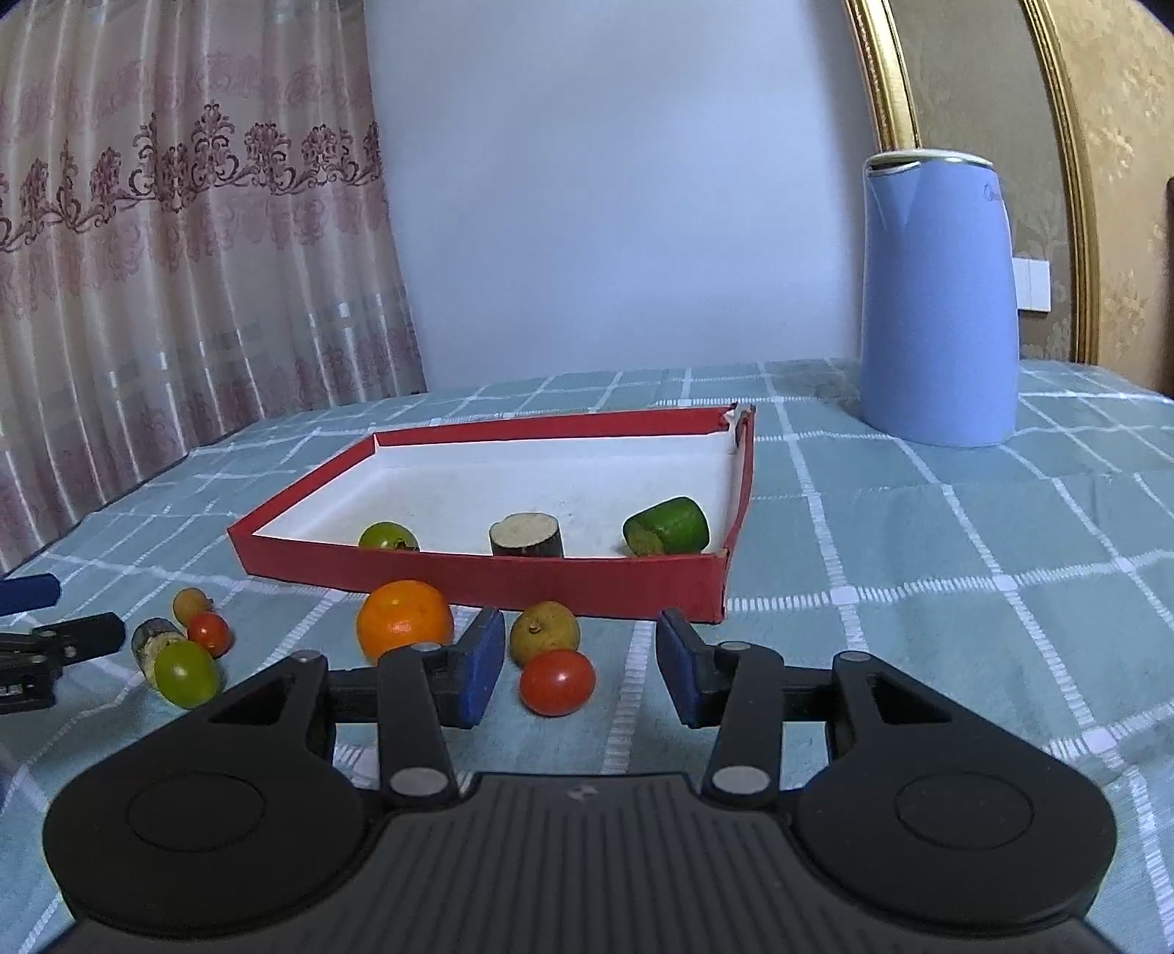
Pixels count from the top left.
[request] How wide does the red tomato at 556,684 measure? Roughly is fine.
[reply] 3 centimeters
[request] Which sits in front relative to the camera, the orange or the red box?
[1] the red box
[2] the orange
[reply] 2
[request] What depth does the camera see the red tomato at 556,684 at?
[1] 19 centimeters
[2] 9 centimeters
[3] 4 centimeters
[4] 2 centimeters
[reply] 1
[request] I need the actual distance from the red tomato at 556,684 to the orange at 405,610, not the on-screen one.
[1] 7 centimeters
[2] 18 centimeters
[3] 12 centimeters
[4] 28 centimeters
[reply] 1
